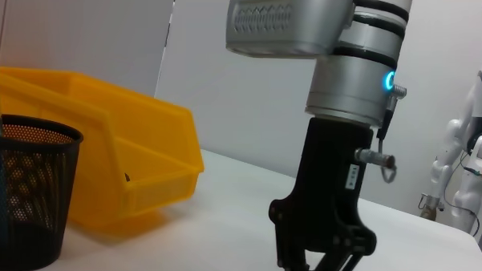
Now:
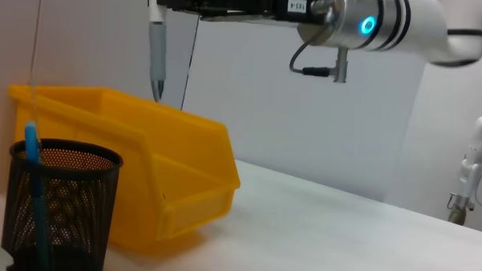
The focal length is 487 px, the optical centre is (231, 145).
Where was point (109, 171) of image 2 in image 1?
[69, 145]
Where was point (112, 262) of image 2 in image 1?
[72, 239]
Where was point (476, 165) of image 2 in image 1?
[447, 166]
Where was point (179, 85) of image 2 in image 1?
[152, 75]
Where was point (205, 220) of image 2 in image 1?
[168, 202]
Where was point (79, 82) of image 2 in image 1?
[48, 65]
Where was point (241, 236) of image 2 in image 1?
[205, 220]
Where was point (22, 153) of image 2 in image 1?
out of view
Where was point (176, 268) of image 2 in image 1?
[136, 246]
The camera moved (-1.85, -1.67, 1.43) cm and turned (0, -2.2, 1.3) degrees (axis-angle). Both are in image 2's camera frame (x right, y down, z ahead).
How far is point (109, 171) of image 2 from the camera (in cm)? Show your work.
In image 1: (69, 145)
Lens distortion: small
Corrected for the turn = (69, 145) rotated by (0, 2.2, -1.3) degrees = (90, 148)
Parallax in y = 148 - 171 = -23 px
Pixels from centre = 148 - 145 = 3 px
Depth = (focal length * move down - pixels from centre * move ahead) / parallax = (487 * (-1.67) - 3 * 1.43) / (-23) = (-813.29 - 4.29) / (-23) = -817.58 / (-23) = 35.5 cm
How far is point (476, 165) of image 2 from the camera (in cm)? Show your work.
In image 1: (447, 166)
Lens distortion: small
Corrected for the turn = (447, 166) rotated by (0, 2.2, -1.3) degrees = (470, 161)
Parallax in x = 470 - 476 = -6 px, too small to triangulate
Depth ~ 215.9 cm
